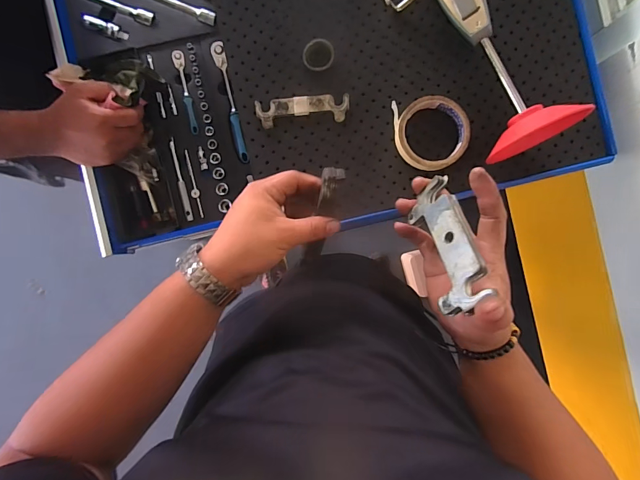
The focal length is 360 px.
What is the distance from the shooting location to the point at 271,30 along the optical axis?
46.7cm

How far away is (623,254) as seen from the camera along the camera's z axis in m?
0.539

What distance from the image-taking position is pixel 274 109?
0.462 m

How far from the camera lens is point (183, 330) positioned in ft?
1.090

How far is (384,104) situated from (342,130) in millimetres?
66

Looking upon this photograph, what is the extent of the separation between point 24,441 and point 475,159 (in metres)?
0.568

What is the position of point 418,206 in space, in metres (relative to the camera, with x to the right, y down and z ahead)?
(0.096, -0.032, 0.346)

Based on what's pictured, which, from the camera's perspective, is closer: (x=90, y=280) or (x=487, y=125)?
(x=487, y=125)

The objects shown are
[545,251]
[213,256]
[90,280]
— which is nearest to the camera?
[213,256]

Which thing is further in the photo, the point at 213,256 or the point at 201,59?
the point at 201,59

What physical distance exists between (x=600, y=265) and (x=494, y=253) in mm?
435

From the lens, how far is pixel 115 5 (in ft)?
1.785

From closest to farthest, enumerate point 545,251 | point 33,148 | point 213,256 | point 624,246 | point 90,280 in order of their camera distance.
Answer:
point 213,256 → point 33,148 → point 624,246 → point 545,251 → point 90,280

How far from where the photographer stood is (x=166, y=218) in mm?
566

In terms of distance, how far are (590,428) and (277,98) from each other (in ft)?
2.706

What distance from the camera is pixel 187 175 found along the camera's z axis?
1.801 ft

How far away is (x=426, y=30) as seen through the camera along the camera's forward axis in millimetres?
467

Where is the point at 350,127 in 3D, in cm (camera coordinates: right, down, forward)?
(4.0, -14.7, 46.6)

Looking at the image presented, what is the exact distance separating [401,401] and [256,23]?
1.562ft

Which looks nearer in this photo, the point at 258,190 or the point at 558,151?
the point at 258,190

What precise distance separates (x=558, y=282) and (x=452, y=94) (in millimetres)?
470

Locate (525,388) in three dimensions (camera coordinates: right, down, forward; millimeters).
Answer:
(189, 136, 326)

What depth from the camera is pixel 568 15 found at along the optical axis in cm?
46.6
